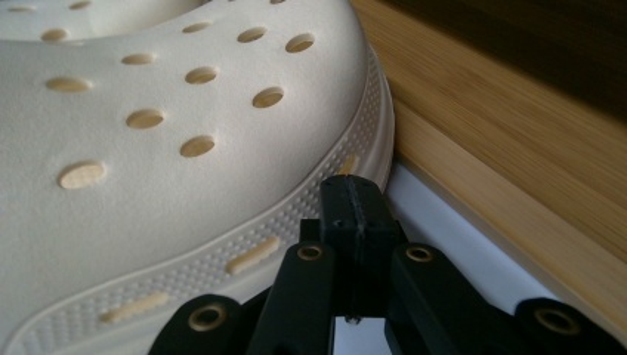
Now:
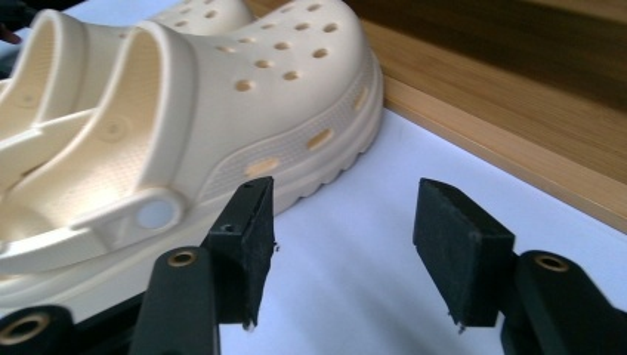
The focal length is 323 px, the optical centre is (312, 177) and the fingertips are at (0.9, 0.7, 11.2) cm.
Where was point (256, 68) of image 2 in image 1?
[125, 130]
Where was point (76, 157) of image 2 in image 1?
out of view
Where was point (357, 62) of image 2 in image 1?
[335, 120]
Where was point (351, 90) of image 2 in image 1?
[320, 172]
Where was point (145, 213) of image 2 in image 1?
out of view
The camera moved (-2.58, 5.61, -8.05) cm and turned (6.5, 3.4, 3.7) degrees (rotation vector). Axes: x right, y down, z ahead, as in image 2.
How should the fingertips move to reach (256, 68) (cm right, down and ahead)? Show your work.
In image 1: (125, 130)
Lens distortion: small
Without the rotation = (125, 130) rotated by (-6.5, -3.4, -3.7) degrees = (99, 179)
Parallax in x = 99 - 256 = -157 px
Pixels from centre = 99 - 312 = -213 px
Depth = (focal length * move right - pixels from centre * move ahead) / parallax = (323 * (-2.58) - (-213) * (-8.05)) / (-157) = (-833.34 - 1714.65) / (-157) = -2547.99 / (-157) = 16.2 cm
Right of the camera = (x - centre x) * depth / focal length = (256 - 312) * 16.2 / 323 = -2.8 cm
Down from the camera = (y - centre y) * depth / focal length = (68 - 177) * 16.2 / 323 = -5.5 cm
Offset = (right, down, depth) - fingertips = (-2.8, -5.5, 16.2) - (0.9, 0.7, 11.2) = (-3.7, -6.2, 5.0) cm
If I closed now, would that point be between the fingertips? no
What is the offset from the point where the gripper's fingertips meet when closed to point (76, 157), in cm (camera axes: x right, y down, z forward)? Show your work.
In image 1: out of view, so can't triangulate
Depth by eye ≈ 16.1 cm
Right of the camera ≈ -12.0 cm
Down from the camera ≈ -1.0 cm
Offset = (right, down, depth) - fingertips = (-12.0, -1.0, 16.1) - (0.9, 0.7, 11.2) = (-12.9, -1.7, 4.9) cm
If I closed now, would that point be between the fingertips? no
